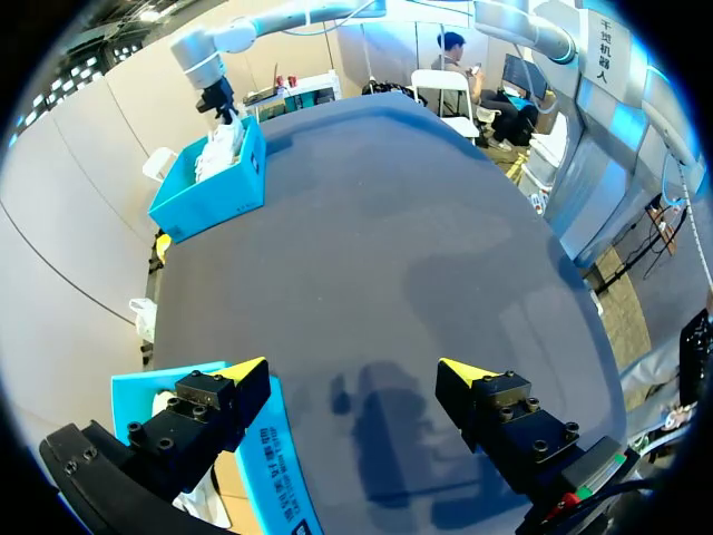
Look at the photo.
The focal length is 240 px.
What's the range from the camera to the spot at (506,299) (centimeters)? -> 35.1
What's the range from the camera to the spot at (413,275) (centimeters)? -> 39.8
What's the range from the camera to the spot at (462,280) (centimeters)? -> 38.1
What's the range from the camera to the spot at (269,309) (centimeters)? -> 40.0
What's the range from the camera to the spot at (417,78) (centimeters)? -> 121.5
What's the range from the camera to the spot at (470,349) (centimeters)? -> 32.2
